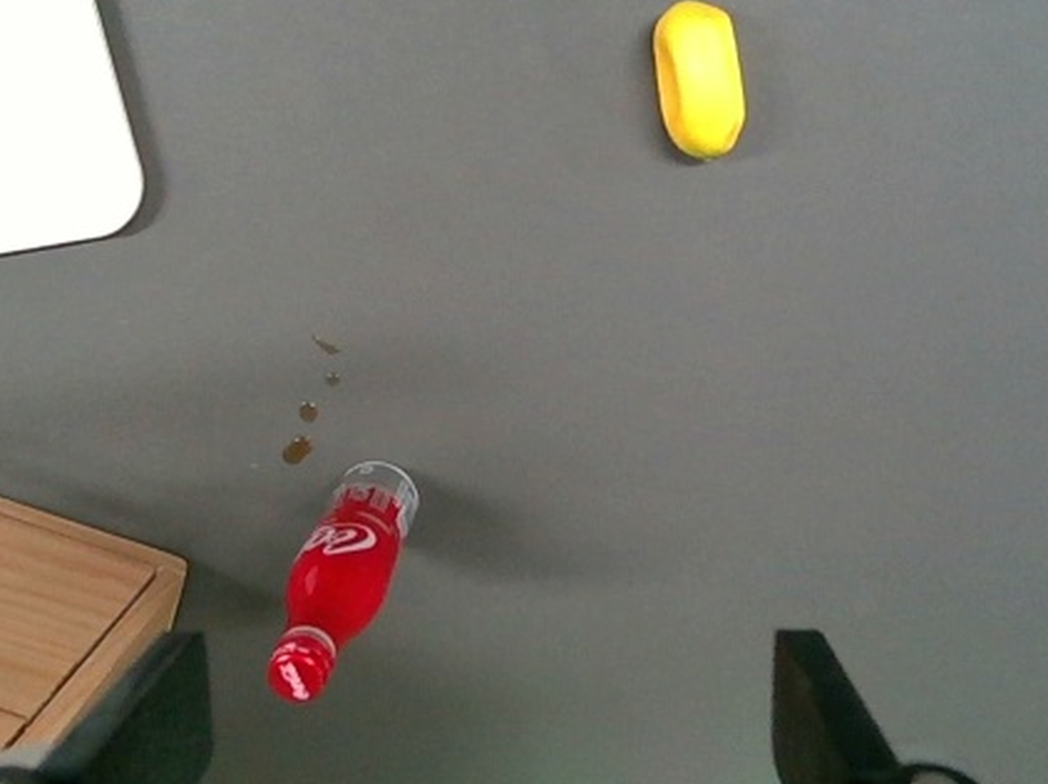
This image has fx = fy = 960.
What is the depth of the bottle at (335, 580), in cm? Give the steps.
Actual span ≈ 5.0 cm
Edge pixels: (297, 561), (381, 603)
Apparent span = sqrt((381 - 297)^2 + (603 - 561)^2) = 94 px
Distance from the camera = focal length * actual span / apparent span = 960 * 5.0 / 94 = 51.1 cm
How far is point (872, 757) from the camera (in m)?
0.105
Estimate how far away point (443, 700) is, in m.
0.661
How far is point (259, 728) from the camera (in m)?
0.671
